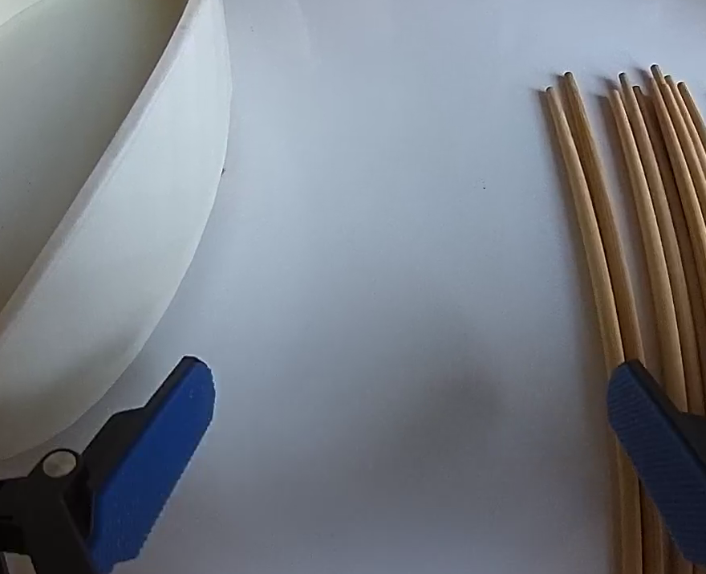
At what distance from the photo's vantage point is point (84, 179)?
16.6cm

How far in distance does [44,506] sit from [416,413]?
110 mm

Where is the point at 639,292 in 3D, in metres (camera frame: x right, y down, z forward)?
(0.099, 0.004, 0.150)

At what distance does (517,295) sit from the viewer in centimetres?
15.6

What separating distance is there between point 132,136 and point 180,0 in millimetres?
149

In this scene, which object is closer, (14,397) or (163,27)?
(14,397)

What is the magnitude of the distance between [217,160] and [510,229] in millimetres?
105

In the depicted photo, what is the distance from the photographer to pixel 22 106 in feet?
0.620

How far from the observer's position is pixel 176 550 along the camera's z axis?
140 millimetres

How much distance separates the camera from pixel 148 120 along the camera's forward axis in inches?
3.95

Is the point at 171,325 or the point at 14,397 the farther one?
the point at 171,325

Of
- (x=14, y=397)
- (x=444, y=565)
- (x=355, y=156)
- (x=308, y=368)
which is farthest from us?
(x=355, y=156)

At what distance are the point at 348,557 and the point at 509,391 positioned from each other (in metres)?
0.072

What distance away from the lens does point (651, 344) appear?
143 millimetres

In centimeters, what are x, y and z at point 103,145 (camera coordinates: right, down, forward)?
(-10.1, -5.2, 17.1)

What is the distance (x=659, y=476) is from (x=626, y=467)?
0.060 metres

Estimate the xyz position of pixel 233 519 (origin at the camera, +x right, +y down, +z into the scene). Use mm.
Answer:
(-40, 75, 142)

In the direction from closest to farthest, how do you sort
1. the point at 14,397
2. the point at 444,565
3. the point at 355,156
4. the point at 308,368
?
the point at 14,397, the point at 444,565, the point at 308,368, the point at 355,156

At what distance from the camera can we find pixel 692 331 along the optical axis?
13.8 centimetres

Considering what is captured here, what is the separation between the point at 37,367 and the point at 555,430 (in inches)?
5.68

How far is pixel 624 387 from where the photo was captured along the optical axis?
0.100 metres

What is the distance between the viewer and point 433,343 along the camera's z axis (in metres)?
0.154

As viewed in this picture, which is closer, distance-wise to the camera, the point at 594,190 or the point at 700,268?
the point at 700,268
